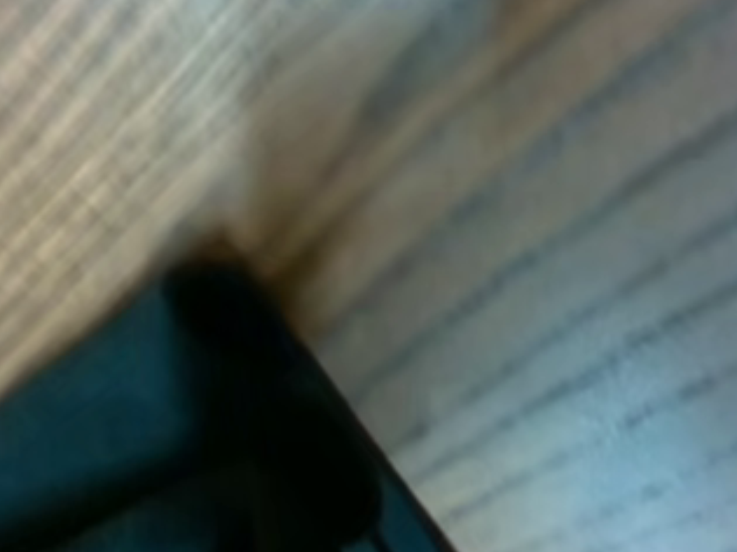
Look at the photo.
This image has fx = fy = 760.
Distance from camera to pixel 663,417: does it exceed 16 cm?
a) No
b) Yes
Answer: a
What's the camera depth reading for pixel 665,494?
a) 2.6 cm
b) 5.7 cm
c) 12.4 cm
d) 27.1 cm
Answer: c
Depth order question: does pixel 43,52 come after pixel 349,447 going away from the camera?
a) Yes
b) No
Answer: b
